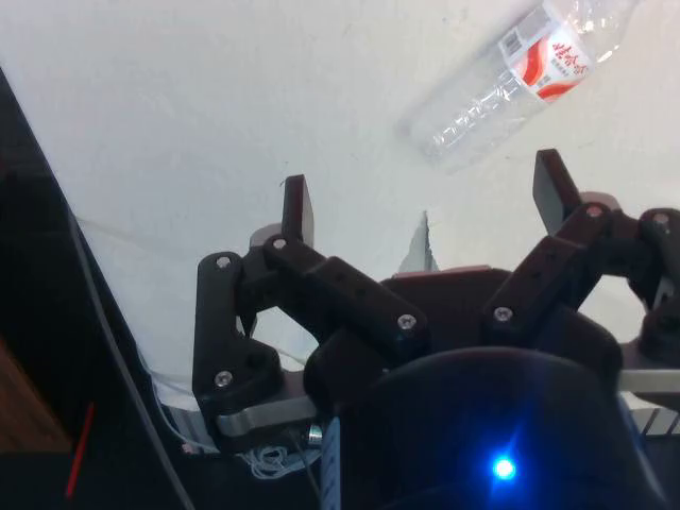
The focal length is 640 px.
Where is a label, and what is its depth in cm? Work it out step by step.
Position in the image: (544, 53)
Endpoints: (519, 23), (572, 87)
Span in the image = sqrt((572 - 519)**2 + (87 - 23)**2) = 83 px
Actual span ~ 6.6 cm
Distance from the camera = focal length * actual span / span in the image = 640 * 6.6 / 83 = 50.9 cm
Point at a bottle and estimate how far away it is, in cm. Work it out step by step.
Position in the image: (565, 37)
Endpoints: (499, 40), (551, 102)
Span in the image = sqrt((551 - 499)**2 + (102 - 40)**2) = 81 px
Actual span ~ 6.6 cm
Distance from the camera = focal length * actual span / span in the image = 640 * 6.6 / 81 = 52.1 cm
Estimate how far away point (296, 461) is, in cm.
106.5
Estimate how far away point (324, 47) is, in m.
0.555
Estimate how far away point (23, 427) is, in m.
1.045
